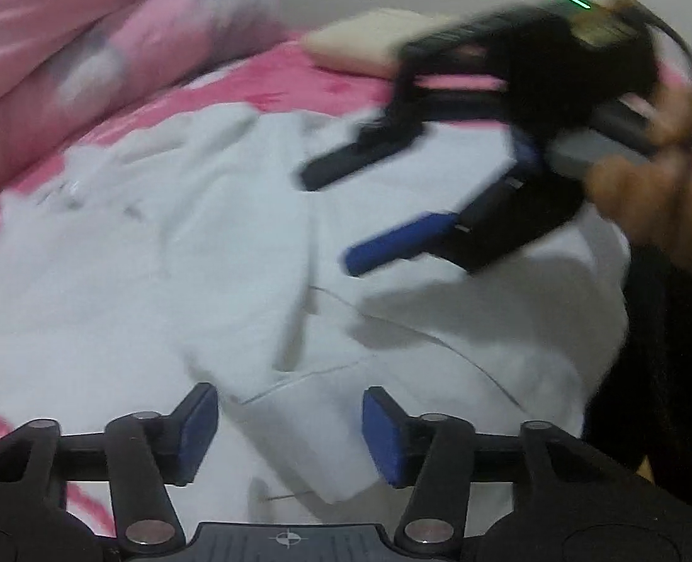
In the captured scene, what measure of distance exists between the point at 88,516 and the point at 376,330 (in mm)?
170

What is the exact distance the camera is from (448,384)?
0.690ft

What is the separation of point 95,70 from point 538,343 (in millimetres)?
756

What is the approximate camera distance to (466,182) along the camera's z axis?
0.33m

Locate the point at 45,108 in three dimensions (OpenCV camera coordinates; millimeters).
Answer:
(-462, -275, 592)

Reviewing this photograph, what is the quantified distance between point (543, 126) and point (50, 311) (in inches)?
13.16

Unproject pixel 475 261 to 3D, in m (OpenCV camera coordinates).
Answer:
(0.068, -0.010, 0.241)

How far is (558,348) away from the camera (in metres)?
0.23

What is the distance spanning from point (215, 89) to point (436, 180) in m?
0.53

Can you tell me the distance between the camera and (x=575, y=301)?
0.816ft

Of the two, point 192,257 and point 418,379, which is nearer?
point 418,379

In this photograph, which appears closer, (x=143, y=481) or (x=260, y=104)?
(x=143, y=481)

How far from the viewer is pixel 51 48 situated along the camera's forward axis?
22.90 inches

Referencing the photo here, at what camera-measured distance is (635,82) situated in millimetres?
177

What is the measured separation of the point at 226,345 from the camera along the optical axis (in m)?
0.25

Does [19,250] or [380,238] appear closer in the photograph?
[380,238]

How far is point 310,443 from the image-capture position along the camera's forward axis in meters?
0.20

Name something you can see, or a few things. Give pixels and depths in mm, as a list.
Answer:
- bed [320,84]: 638 mm
- bunched pink quilt [24,59]: 532 mm
- cream pillow [364,38]: 632 mm
- white garment [175,274]: 307 mm
